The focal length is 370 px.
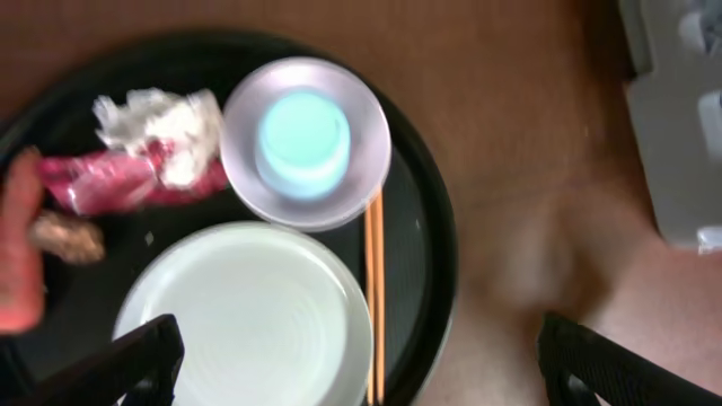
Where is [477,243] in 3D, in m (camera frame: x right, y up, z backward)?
(0.106, -0.036, -0.336)

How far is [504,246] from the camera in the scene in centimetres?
34.0

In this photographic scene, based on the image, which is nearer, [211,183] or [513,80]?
[211,183]

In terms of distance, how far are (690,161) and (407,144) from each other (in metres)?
0.26

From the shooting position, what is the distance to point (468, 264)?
0.33 metres

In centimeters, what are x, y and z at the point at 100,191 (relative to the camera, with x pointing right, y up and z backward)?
(-19.4, 0.9, -26.9)

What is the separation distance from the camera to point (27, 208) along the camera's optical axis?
0.821ft

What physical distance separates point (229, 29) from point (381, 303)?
25.4 cm

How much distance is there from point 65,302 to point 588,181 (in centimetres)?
46.4

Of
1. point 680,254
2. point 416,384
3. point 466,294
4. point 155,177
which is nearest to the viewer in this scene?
point 155,177

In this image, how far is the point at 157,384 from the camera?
0.08m

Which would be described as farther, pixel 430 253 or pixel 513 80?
pixel 513 80

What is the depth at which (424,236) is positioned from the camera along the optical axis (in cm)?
32.3

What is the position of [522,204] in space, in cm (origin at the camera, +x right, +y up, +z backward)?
(15.2, -0.1, -34.7)

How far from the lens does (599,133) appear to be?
1.205 feet

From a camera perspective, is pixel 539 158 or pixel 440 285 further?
pixel 539 158

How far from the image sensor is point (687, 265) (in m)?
0.38

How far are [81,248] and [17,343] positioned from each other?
8.6 centimetres

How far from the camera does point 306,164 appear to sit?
22.1 cm

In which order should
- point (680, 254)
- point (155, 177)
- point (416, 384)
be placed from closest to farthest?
point (155, 177) → point (416, 384) → point (680, 254)

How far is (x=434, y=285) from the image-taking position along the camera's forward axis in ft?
1.05

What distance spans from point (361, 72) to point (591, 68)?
240 millimetres

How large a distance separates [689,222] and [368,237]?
0.30 m
